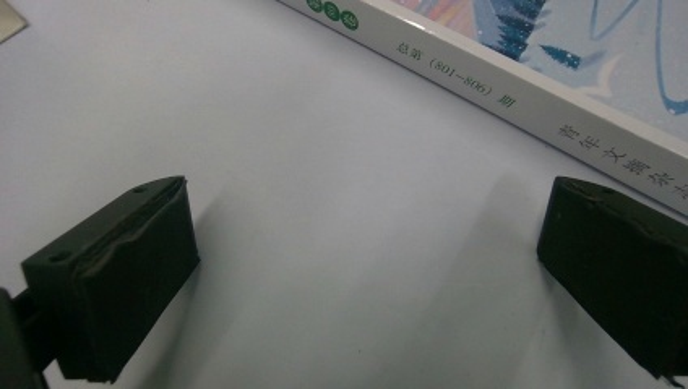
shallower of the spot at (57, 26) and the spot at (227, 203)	spot at (227, 203)
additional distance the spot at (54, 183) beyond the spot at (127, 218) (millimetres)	35
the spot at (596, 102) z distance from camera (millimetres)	92
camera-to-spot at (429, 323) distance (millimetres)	89
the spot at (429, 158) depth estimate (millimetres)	105
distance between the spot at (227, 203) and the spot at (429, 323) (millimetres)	64
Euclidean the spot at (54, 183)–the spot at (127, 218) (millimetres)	55
